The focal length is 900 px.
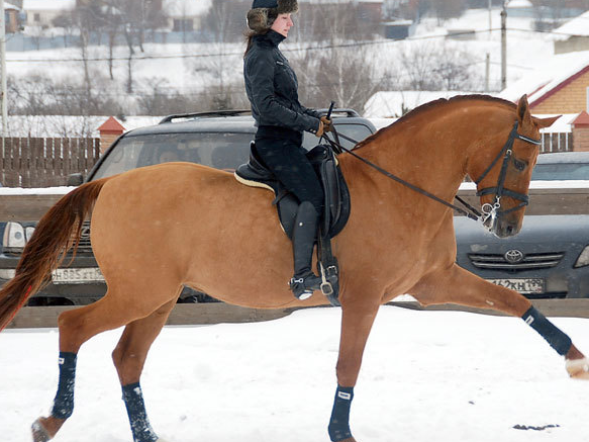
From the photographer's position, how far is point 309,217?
491 centimetres

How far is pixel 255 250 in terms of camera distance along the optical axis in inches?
198

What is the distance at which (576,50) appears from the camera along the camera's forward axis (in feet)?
151

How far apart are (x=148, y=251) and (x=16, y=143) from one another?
65.1 ft

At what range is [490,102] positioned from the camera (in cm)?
506

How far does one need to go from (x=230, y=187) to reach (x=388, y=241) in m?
0.95

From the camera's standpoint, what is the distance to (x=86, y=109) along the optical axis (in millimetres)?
52259

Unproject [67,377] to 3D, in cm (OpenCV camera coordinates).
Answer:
(-127, 88, 508)

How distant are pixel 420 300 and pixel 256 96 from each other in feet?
5.07

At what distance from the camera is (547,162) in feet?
33.1

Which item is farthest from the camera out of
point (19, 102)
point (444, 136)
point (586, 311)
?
point (19, 102)

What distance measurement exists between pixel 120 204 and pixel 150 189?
0.19 meters

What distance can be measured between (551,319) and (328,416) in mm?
3269

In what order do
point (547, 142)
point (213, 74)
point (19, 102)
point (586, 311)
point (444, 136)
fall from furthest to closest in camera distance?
point (213, 74) → point (19, 102) → point (547, 142) → point (586, 311) → point (444, 136)

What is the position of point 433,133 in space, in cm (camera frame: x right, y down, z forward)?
(79, -50, 507)

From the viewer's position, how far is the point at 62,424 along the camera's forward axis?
201 inches

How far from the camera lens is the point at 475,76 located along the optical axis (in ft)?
236

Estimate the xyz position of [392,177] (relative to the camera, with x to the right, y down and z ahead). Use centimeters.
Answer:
(55, -25, 506)

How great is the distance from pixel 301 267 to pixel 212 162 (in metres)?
3.47

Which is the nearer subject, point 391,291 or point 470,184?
point 391,291

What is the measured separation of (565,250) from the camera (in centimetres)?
815

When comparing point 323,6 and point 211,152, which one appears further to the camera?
point 323,6

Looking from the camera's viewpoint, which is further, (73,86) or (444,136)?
(73,86)
